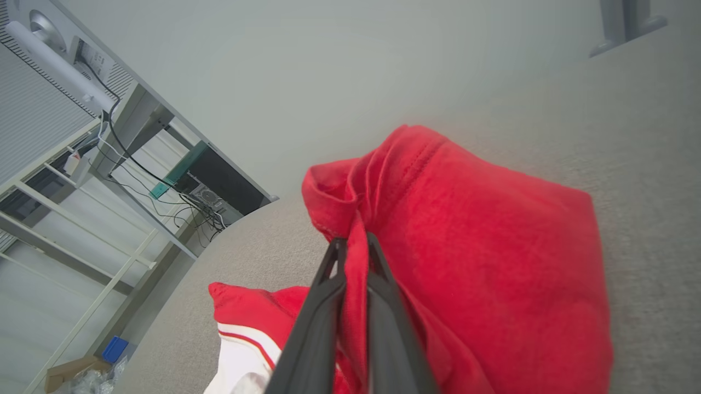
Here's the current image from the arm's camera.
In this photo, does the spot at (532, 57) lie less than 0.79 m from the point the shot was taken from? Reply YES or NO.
YES.
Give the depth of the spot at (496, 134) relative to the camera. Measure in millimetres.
268 mm.
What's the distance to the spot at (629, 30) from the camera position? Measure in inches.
17 in.
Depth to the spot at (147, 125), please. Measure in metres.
1.02 m.
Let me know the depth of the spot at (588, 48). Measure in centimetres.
46 cm.
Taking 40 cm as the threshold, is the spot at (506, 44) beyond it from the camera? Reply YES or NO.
YES.
